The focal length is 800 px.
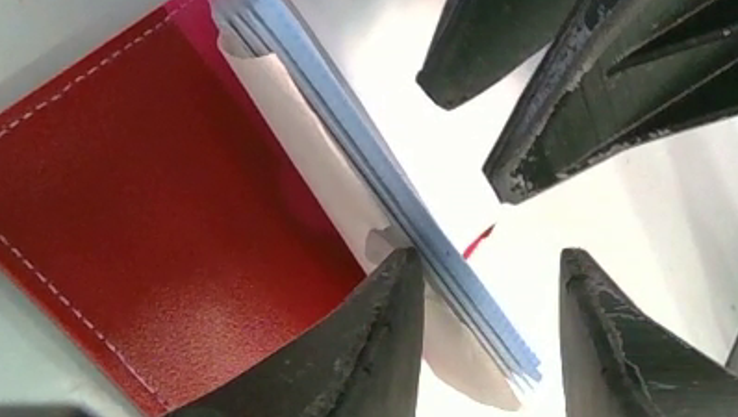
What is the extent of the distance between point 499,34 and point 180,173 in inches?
2.97

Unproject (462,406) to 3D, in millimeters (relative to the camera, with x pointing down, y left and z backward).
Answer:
(57, -28, -230)

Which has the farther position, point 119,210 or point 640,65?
point 119,210

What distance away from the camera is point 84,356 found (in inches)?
6.28

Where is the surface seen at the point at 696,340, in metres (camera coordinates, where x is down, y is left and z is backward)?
(0.059, -0.146, -0.340)

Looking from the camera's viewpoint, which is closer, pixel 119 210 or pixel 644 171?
pixel 119 210

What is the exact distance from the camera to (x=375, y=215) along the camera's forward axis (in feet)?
0.483

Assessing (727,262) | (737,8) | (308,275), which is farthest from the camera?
(727,262)

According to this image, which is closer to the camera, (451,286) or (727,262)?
(451,286)

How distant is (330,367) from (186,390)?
3.37 inches

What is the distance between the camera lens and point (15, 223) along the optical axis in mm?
153

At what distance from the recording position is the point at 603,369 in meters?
0.088

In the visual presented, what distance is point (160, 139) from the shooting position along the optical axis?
0.174 meters

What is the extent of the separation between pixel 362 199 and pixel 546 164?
38 mm

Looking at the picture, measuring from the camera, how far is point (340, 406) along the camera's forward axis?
0.080 meters

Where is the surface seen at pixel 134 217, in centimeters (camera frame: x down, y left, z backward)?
(0.2, 4.5, -16.8)

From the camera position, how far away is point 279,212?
0.191 meters

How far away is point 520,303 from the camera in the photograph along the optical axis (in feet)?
0.837

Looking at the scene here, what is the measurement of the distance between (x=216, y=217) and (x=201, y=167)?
1.1 centimetres

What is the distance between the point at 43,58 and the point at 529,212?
15.8 centimetres

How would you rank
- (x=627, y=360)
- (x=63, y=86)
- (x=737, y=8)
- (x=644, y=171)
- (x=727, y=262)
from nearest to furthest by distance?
(x=627, y=360) → (x=737, y=8) → (x=63, y=86) → (x=644, y=171) → (x=727, y=262)

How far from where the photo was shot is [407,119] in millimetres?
208

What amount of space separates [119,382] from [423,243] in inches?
2.53
